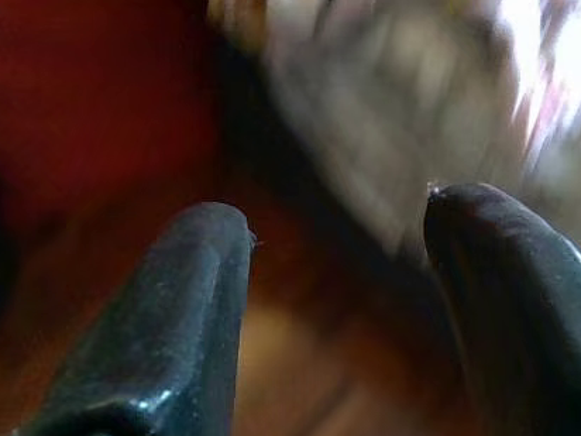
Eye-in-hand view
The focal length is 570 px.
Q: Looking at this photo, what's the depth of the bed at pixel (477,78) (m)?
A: 0.468 m
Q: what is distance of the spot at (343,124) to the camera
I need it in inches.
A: 22.6 in
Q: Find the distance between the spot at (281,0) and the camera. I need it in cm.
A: 51.9 cm
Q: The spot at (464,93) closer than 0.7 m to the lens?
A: Yes
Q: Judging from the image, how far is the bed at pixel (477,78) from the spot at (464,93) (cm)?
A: 1.6 cm
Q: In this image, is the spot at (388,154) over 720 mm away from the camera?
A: No
